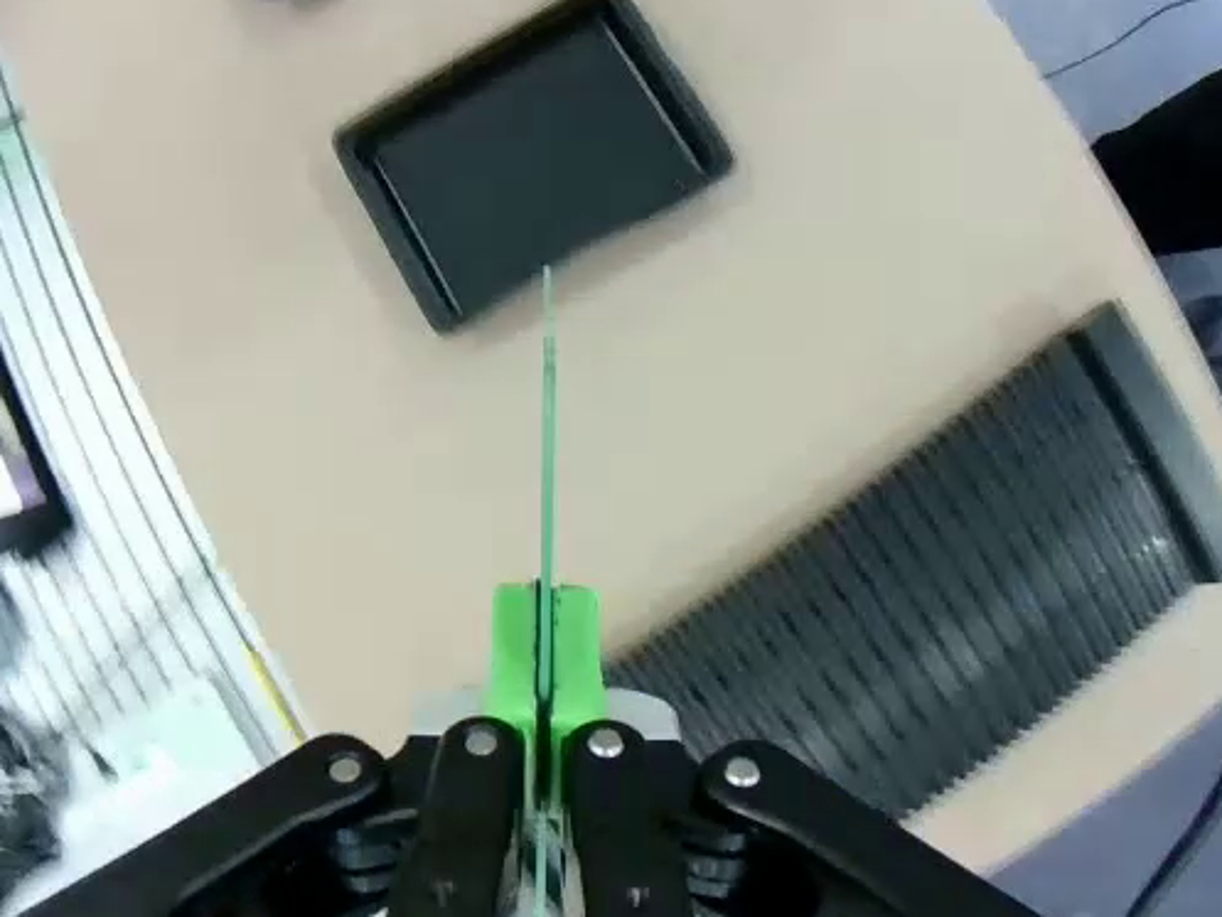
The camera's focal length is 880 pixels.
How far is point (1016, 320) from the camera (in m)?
0.465
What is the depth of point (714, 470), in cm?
48.6
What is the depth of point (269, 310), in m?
0.523
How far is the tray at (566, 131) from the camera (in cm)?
49.9
